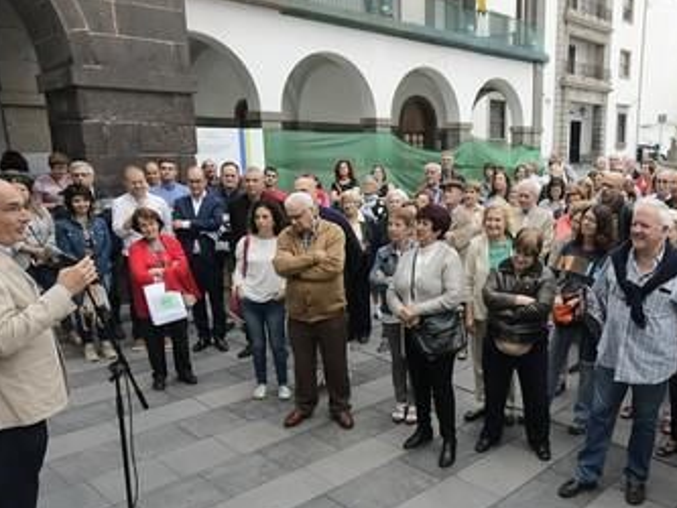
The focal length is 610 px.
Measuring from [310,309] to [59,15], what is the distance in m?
5.10

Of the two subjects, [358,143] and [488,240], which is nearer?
[488,240]

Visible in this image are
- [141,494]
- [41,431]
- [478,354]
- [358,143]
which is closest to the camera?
[41,431]

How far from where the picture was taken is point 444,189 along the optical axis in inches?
291

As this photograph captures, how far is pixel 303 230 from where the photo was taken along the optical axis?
4.73 meters

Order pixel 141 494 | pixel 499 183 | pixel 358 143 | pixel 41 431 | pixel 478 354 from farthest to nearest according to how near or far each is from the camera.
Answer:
pixel 358 143, pixel 499 183, pixel 478 354, pixel 141 494, pixel 41 431

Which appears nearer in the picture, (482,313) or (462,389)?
(482,313)

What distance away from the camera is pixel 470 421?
15.8ft

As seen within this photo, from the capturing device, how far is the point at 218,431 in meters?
4.98

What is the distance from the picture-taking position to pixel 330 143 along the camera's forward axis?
37.3 ft

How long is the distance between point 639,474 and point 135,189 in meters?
5.36

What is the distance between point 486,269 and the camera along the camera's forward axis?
465 cm

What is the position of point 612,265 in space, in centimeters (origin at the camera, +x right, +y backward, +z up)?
(169, -352, -7)

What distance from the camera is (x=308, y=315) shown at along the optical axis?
4.81m

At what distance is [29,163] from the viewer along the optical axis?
456 inches

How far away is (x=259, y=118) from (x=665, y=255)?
10730 millimetres

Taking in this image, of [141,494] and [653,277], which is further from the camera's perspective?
[141,494]

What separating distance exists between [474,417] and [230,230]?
140 inches

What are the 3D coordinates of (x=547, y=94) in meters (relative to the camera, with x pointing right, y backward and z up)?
(7.66, -21.57, 5.80)

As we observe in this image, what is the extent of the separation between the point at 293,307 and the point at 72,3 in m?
5.08

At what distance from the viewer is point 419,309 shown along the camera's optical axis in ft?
13.4

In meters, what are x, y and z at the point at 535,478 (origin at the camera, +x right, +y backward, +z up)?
(1.32, -3.87, -1.51)

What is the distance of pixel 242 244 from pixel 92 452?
6.24 ft
